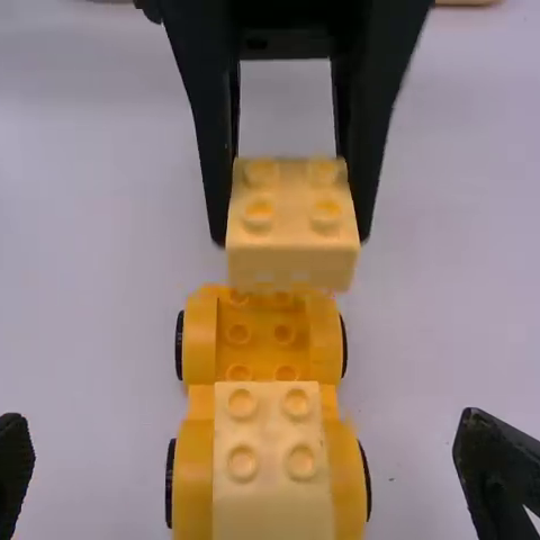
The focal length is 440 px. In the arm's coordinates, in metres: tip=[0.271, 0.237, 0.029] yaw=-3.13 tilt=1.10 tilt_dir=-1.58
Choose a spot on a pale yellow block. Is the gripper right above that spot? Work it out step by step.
Pale yellow block: pixel (271, 471)
Going straight down, the gripper lands at: (238, 469)
Gap right in the picture: about 0.009 m
Gap up in the picture: about 0.000 m
Picture right, in the arm's axes = (cos(yaw), sin(yaw)) = (cos(-3.13), sin(-3.13)) = (-1.000, -0.012)
Picture up, in the arm's axes = (-sin(yaw), cos(yaw)) = (0.012, -1.000)
Move = gap right * picture right + gap up * picture up = 0.009 * (-1.000, -0.012) + 0.000 * (0.012, -1.000) = (-0.009, 0.000) m
Target = tip + move = (0.271, 0.237) + (-0.009, 0.000) = (0.262, 0.237) m
Distance to move = sqrt((-0.009)^2 + 0.000^2) = 0.009 m
Lined up (within 0.02 m)? 0.009 < 0.02, so yes
